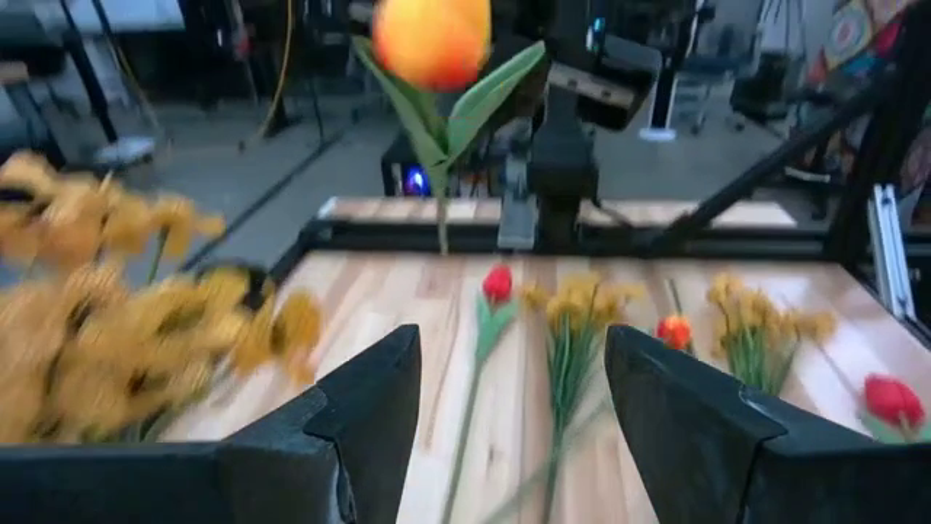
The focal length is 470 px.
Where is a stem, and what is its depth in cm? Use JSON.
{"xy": [476, 373], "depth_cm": 47.1}
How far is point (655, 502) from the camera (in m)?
0.084
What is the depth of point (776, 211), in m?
0.729
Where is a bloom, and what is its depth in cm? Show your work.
Pixel: (893, 402)
Opposite edges: (884, 421), (903, 384)
Apparent size = √((903 − 884)² + (421 − 384)²) = 42 px
Real size ≈ 3.7 cm
Depth = focal length × real size ÷ apparent size = 470 × 3.7 ÷ 42 = 41.4 cm
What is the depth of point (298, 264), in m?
0.670
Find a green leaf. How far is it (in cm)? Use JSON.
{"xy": [467, 122], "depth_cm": 23.7}
